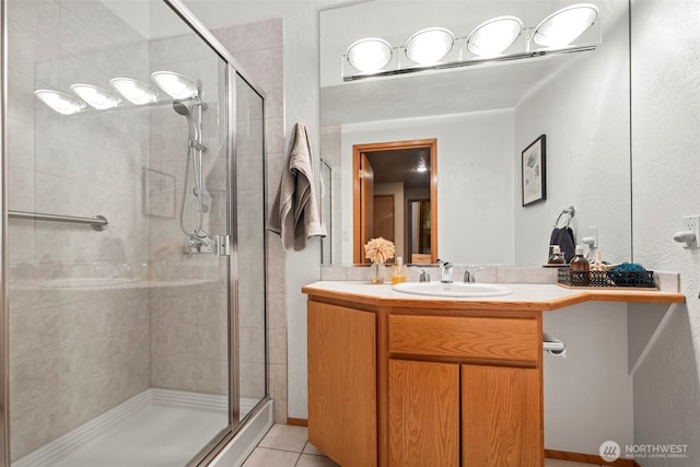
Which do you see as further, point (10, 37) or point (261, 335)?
point (261, 335)

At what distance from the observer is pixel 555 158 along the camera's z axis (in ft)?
5.04

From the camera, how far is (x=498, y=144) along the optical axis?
5.22ft

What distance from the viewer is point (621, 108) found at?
1438mm

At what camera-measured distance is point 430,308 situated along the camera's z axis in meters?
1.13

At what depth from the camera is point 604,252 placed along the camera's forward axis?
1.50m

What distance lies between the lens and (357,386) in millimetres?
1242

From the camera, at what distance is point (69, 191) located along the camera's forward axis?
112 centimetres

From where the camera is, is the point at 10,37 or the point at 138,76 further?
the point at 138,76

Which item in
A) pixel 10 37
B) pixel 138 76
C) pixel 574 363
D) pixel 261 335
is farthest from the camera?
pixel 261 335

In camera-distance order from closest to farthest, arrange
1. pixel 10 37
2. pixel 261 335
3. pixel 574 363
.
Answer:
pixel 10 37, pixel 574 363, pixel 261 335

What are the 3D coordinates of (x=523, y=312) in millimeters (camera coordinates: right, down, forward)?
(589, 268, 1077)

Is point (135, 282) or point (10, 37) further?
point (135, 282)

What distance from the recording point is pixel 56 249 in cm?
106

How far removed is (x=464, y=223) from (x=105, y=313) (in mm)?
1654

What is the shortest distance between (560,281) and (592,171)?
1.78ft

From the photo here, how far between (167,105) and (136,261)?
659 mm

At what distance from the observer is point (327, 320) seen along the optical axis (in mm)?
1370

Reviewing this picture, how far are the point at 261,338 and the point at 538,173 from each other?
5.53 ft

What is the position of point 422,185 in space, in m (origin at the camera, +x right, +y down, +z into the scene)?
(0.38, -0.25, 1.65)

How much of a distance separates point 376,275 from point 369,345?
0.47 meters

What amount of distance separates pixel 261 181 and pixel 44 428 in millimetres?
1314

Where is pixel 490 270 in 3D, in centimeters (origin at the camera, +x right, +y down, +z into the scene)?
(70, 19, 159)
